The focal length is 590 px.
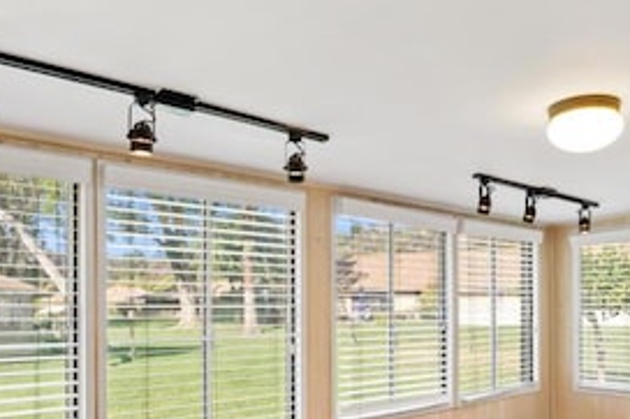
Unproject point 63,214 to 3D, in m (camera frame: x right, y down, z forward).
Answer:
(-0.96, 0.05, 2.56)

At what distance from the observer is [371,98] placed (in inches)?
79.3

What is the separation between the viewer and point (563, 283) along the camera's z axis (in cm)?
433

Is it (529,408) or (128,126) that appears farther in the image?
(529,408)

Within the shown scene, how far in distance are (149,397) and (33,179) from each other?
98 centimetres

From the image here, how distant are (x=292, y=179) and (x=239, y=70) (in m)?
0.61

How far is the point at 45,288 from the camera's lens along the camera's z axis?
8.12 ft

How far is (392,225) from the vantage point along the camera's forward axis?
3506 mm

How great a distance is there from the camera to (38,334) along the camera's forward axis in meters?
2.44

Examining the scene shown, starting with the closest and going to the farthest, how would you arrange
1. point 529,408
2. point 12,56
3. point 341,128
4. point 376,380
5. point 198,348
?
point 12,56
point 341,128
point 198,348
point 376,380
point 529,408

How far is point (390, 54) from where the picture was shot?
5.49ft

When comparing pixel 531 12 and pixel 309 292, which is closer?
pixel 531 12

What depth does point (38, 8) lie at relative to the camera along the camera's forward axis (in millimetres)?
1546

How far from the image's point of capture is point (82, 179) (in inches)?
101

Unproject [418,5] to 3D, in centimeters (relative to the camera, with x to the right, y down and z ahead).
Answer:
(25, -45, 140)

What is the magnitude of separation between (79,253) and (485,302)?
101 inches

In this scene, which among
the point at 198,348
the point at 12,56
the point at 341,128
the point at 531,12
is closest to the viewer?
the point at 531,12

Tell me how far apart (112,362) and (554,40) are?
2.08 metres

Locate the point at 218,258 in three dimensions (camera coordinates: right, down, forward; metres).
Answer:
(-0.43, 0.25, 2.90)

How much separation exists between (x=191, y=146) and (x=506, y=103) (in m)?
1.33

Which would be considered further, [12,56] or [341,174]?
[341,174]

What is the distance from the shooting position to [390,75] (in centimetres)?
181

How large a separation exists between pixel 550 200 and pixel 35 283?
8.98 feet
